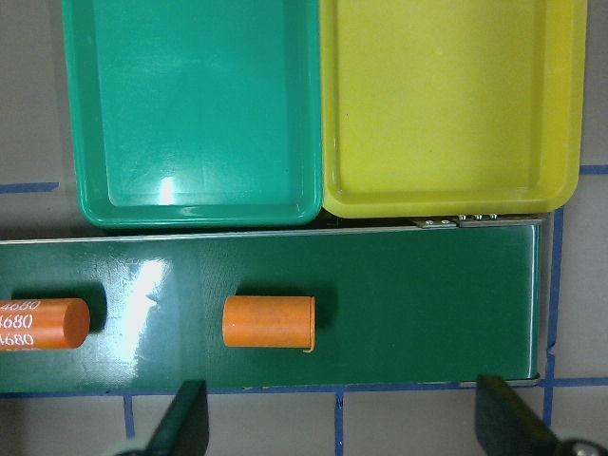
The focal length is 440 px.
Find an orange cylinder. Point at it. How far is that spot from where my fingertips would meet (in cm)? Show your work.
Where the fingertips would meet: pixel (338, 387), depth: about 16.0 cm
Orange cylinder: pixel (256, 320), depth: about 39.8 cm
Ahead = object depth - fingertip depth = 39.8 - 16.0 = 23.8 cm
Right of the fingertips: about -5.6 cm
Down from the fingertips: about 2.6 cm
Total distance = sqrt(ahead^2 + right^2 + down^2) = sqrt(23.8^2 + (-5.6)^2 + 2.6^2) = 24.6 cm
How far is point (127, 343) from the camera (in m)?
0.434
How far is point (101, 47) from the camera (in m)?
0.456
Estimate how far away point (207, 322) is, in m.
0.430
